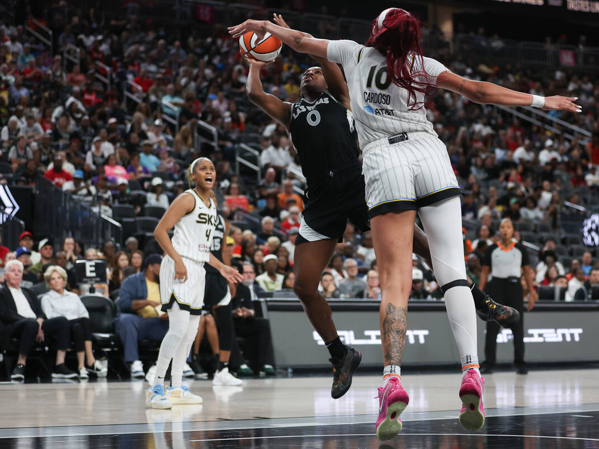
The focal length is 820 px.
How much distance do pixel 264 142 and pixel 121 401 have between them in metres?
11.5

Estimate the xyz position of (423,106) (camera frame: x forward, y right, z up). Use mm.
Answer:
(4263, 644, 613)

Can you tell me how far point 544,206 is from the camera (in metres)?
19.4

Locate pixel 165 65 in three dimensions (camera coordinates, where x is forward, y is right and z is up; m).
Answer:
(20.49, -3.35, 3.98)

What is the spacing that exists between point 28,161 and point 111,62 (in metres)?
6.88

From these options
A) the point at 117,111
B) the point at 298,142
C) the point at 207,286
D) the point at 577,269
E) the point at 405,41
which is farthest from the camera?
the point at 117,111

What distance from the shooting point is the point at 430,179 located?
4.16 meters

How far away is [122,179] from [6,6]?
949 cm

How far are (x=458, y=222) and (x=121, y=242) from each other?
9.82m

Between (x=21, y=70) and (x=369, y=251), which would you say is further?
(x=21, y=70)

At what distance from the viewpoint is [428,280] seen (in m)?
14.8

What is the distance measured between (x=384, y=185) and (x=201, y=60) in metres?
17.3

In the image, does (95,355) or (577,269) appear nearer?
(95,355)

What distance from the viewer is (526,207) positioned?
1891 cm

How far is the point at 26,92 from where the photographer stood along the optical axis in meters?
17.1

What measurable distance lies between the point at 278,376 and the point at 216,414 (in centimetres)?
447

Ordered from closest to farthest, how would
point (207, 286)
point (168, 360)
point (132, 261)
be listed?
point (168, 360), point (207, 286), point (132, 261)

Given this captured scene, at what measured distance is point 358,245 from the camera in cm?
1597

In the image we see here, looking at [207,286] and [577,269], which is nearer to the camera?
[207,286]

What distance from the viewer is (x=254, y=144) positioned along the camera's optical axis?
59.9 ft

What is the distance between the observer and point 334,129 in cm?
564

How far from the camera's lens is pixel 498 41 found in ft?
95.5

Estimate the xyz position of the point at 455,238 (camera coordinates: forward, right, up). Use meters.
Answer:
(4.22, 0.81, -0.07)
